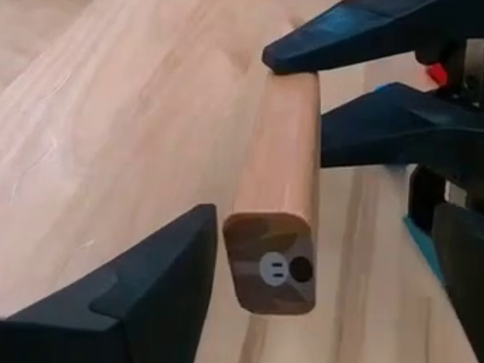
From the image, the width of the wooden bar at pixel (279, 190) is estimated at 0.015 metres.
